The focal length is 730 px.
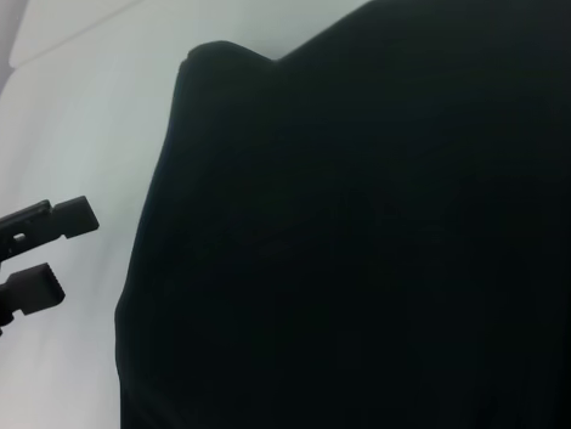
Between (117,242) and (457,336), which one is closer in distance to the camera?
(457,336)

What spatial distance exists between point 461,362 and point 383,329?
0.03 meters

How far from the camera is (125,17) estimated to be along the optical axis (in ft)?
1.98

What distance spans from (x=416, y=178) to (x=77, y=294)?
298mm

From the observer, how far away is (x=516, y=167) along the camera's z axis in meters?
0.26

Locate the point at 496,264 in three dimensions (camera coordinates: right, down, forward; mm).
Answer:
(70, 17, 249)

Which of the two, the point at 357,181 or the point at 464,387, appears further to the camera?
the point at 357,181

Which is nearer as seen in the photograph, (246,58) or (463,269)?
(463,269)

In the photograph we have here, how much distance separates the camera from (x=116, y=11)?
62.6 cm

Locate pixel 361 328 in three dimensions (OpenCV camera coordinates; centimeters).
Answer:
(2.8, 4.2, 27.5)

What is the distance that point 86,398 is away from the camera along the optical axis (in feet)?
1.45

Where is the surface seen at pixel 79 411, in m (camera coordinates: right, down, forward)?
(-0.124, 0.118, 0.443)

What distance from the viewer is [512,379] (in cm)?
23.3

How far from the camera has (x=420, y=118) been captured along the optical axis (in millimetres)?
289

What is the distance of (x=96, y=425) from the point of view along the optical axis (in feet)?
1.39

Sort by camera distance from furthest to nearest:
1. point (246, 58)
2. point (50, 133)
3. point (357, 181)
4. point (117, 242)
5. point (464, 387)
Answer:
point (50, 133), point (117, 242), point (246, 58), point (357, 181), point (464, 387)

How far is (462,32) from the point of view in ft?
0.95

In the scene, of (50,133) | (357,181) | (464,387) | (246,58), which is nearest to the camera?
(464,387)

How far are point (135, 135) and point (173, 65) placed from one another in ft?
0.18

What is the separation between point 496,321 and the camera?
0.795ft

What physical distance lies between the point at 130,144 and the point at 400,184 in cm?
28.3

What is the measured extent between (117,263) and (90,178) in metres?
0.10

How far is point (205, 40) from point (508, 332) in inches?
12.49
